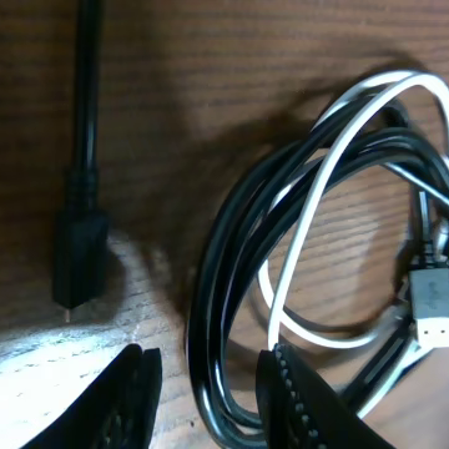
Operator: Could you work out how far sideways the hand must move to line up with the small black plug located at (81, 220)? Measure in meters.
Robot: 0.026 meters left
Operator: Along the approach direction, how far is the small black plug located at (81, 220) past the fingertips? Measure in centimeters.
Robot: approx. 0.7 centimeters
